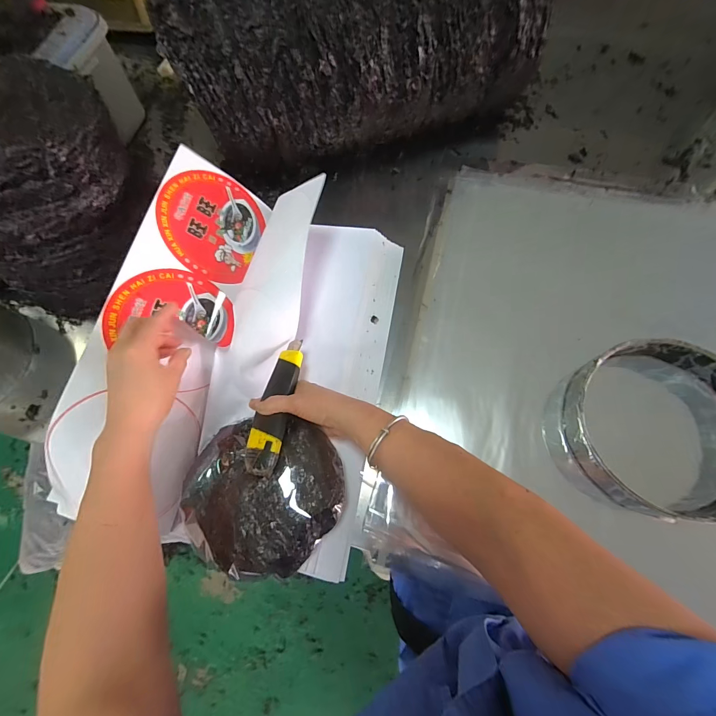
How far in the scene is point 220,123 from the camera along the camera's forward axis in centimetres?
43.9

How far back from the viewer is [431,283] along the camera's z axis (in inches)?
18.74

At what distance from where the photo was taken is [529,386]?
1.371ft

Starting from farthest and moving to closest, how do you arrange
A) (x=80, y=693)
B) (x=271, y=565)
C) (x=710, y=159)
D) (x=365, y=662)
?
(x=365, y=662), (x=710, y=159), (x=271, y=565), (x=80, y=693)

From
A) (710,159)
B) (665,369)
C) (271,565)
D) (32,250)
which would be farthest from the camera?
(710,159)

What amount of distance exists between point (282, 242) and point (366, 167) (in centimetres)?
31.4

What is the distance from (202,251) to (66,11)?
1.494ft

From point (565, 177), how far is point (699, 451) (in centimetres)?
43.0

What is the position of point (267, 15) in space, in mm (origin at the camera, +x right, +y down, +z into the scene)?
(-108, -407, 401)

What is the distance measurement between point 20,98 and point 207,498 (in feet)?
1.547

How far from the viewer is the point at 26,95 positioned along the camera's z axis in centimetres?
36.6

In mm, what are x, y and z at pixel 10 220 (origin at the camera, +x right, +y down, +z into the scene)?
(-361, -142, 350)

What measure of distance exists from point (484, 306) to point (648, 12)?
31.40 inches

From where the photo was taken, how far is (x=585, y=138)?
578mm

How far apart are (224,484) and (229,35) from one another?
0.520 meters

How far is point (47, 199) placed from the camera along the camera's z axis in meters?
0.352

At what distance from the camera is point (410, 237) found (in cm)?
67.0

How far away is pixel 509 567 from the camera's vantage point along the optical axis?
0.736 ft

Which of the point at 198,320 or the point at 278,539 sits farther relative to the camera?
the point at 198,320

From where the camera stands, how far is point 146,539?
0.277m

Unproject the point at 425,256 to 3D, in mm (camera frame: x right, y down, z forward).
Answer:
(100, -152, 505)

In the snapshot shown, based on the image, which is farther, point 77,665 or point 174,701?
point 174,701

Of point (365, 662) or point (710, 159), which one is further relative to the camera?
point (365, 662)
